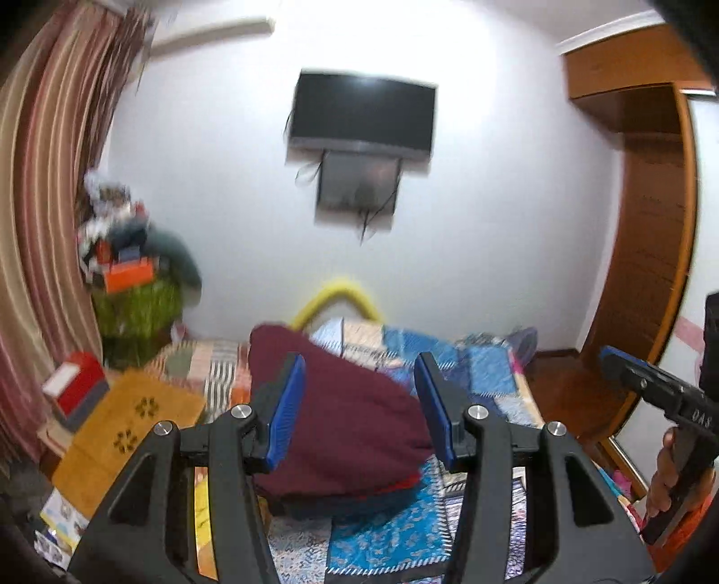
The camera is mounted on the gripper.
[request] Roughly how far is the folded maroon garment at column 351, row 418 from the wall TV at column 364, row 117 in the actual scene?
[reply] 1.31 meters
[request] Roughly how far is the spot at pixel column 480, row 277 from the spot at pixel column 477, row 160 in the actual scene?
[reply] 0.70 meters
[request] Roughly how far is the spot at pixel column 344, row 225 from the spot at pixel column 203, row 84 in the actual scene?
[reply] 1.20 meters
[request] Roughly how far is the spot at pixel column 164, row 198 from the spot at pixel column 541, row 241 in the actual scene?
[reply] 2.38 meters
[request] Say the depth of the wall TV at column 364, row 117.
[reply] 1.17 meters
